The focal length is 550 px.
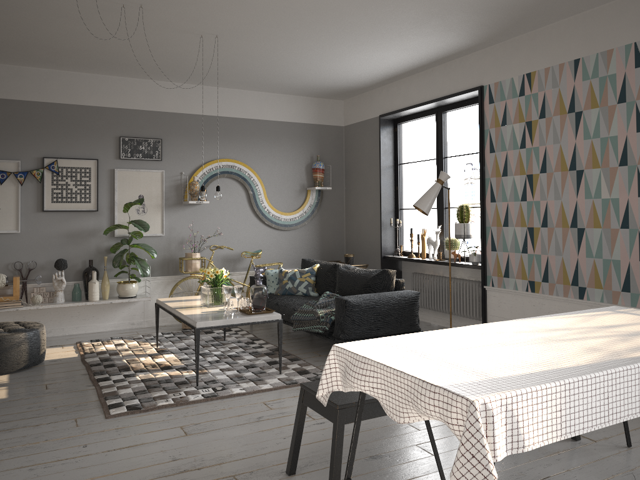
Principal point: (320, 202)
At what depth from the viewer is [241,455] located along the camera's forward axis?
9.97 feet

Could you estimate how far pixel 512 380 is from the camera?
1753 millimetres

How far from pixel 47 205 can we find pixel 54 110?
1072 mm

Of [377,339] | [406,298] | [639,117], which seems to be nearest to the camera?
[377,339]

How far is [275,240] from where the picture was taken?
7501mm

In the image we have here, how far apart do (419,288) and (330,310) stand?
204 cm

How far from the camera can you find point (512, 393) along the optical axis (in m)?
1.63

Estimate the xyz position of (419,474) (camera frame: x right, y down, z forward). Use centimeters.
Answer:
(50, 138, 280)

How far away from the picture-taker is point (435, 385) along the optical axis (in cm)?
171

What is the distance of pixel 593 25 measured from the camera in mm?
4547

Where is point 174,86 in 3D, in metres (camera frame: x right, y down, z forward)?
(-1.81, -1.44, 6.91)

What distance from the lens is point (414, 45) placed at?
18.0 ft

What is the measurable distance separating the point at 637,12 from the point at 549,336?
3088mm

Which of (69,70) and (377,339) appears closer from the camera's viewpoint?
(377,339)

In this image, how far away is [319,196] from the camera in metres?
7.80

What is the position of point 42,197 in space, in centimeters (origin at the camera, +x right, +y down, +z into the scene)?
(-310, -5, 617)

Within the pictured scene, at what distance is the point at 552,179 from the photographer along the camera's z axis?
4.89 meters

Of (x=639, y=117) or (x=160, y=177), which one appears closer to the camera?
(x=639, y=117)

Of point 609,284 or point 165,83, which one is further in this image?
point 165,83

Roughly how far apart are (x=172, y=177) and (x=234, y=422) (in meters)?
3.96

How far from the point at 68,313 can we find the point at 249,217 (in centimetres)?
243

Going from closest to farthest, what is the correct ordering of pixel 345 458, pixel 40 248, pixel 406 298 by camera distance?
pixel 345 458, pixel 406 298, pixel 40 248

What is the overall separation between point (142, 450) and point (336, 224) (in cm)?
512
